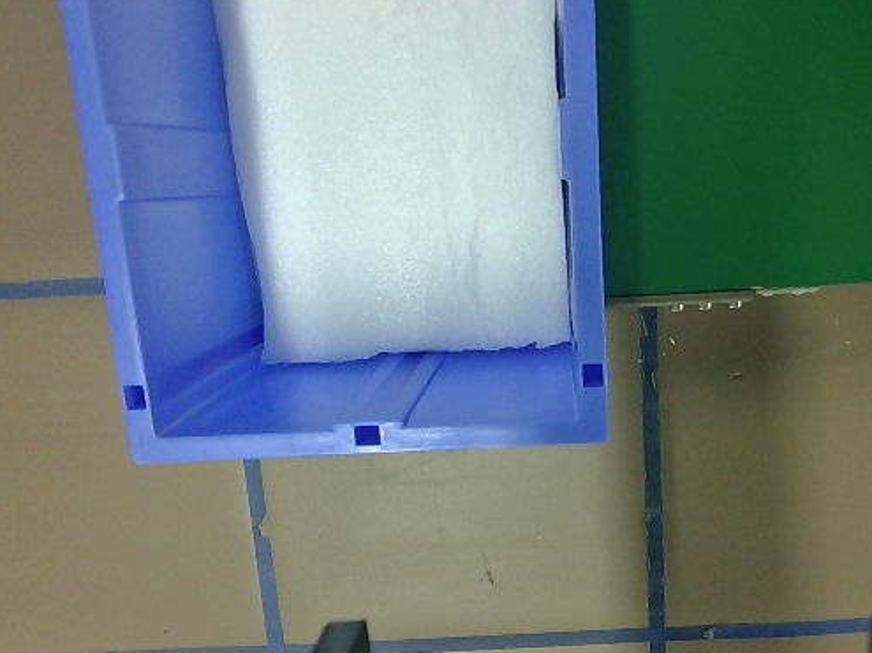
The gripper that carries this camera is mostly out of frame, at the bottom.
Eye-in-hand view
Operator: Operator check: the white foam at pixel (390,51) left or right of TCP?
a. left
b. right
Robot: a
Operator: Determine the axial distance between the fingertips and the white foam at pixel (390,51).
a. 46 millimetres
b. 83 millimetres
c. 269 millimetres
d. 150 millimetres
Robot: c
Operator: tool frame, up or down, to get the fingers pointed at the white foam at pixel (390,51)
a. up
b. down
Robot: a
